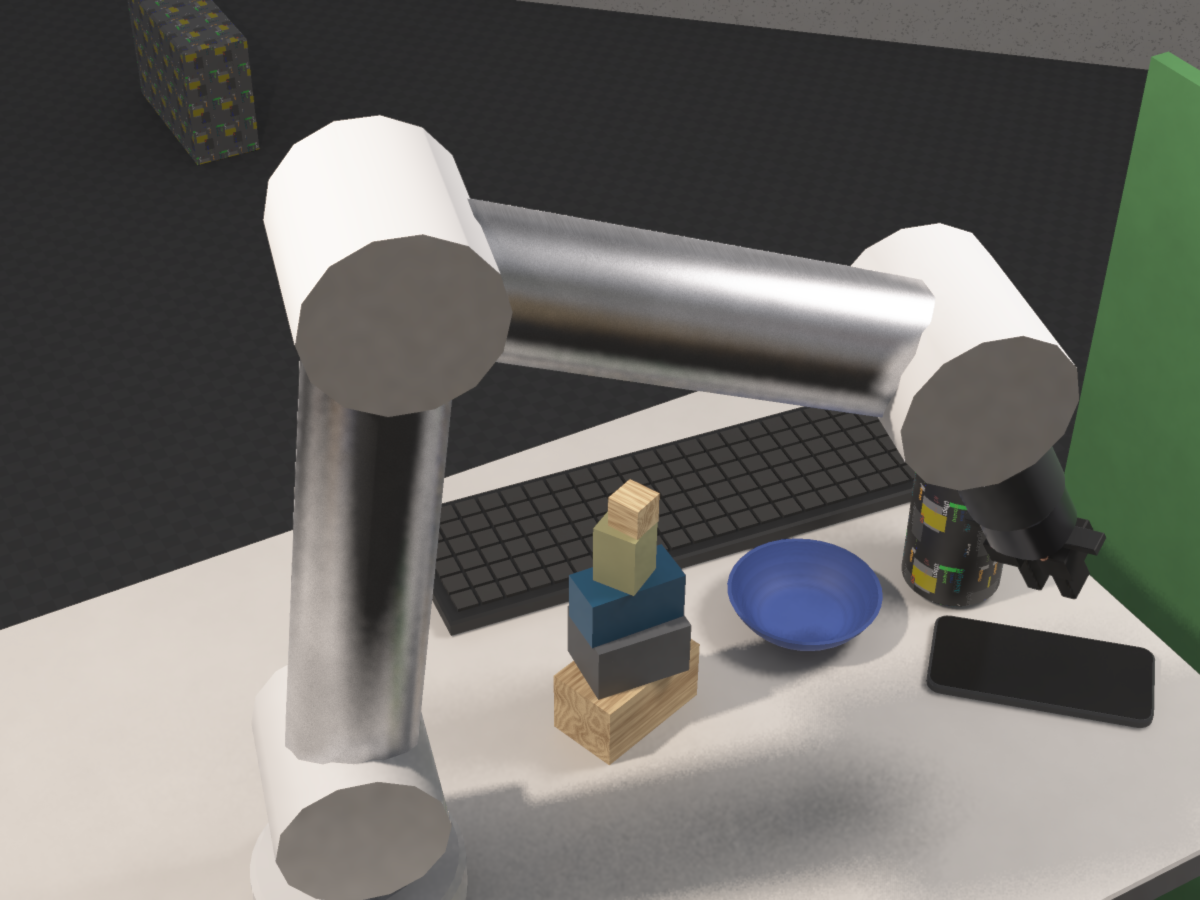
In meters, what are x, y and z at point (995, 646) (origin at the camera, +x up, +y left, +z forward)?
(-0.141, -0.284, 1.393)

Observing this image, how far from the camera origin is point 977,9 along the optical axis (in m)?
3.890

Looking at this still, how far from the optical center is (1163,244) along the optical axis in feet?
5.792

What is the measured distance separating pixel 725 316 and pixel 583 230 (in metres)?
0.084

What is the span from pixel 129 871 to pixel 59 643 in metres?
0.223

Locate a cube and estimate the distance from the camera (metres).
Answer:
(633, 509), 1.217 metres

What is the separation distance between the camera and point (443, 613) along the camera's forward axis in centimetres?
140.9

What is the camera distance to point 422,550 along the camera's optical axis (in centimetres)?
102.3

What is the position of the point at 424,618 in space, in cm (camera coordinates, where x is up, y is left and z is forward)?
(-9.3, 9.6, 106.5)

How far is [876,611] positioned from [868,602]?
0.023 meters

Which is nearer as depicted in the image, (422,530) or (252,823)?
(422,530)

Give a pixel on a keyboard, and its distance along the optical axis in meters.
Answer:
(700, 507), 1.495 meters

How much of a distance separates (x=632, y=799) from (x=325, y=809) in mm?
268

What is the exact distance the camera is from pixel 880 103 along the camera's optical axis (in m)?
3.773

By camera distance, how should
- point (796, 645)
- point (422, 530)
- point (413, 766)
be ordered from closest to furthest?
point (422, 530)
point (413, 766)
point (796, 645)

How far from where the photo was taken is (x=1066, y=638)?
1.400 meters

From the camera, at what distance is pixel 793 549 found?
4.749 feet

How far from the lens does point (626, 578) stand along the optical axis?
4.098 ft

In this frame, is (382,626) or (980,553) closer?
(382,626)
